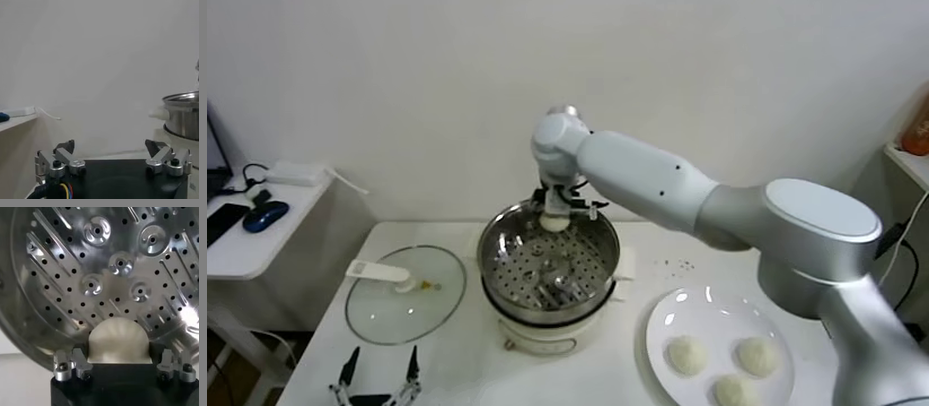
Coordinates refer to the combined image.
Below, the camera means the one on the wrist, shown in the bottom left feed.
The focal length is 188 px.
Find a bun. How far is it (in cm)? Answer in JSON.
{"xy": [117, 340], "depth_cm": 21.5}
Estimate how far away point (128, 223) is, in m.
0.23
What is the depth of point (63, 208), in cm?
22.3
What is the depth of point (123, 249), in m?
0.25
